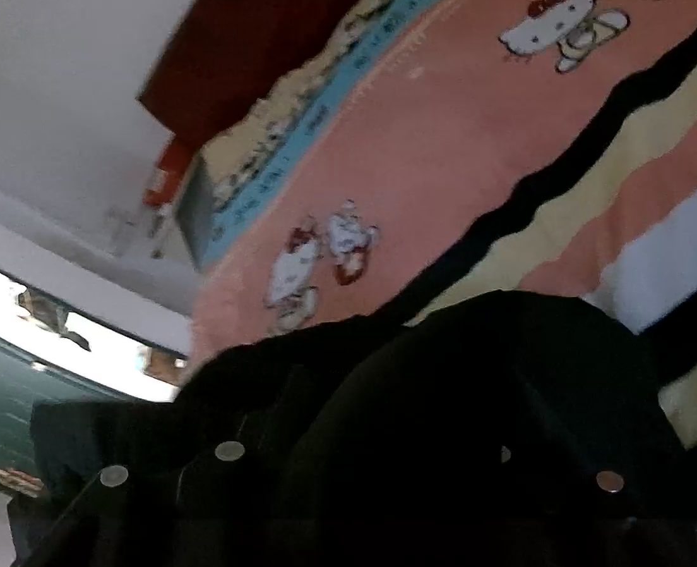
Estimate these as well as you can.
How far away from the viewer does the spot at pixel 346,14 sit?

1.097m

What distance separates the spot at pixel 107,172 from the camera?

1.417m

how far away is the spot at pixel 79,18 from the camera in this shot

1.059m

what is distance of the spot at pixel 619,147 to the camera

0.225m

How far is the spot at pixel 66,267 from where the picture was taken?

1.140m

